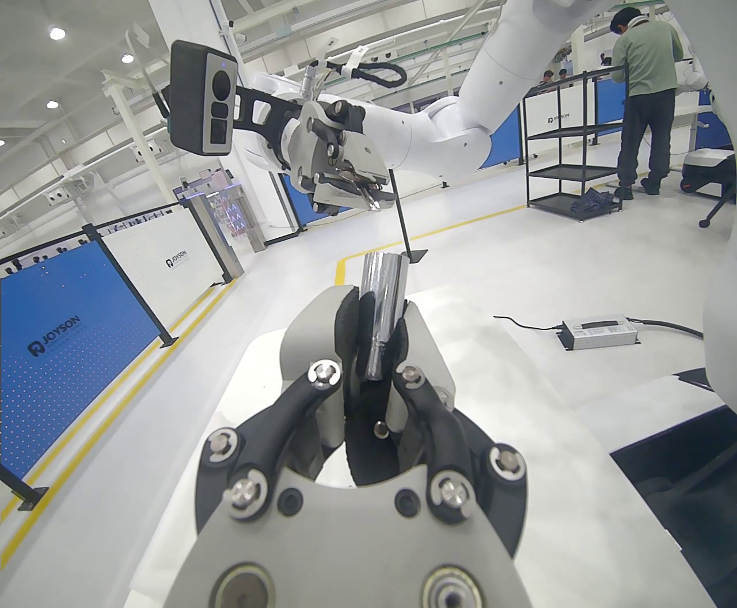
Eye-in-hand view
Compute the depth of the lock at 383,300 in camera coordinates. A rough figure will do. About 11 centimeters.
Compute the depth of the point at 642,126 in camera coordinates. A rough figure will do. About 199 centimeters.
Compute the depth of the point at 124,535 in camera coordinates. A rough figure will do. About 102 centimeters.
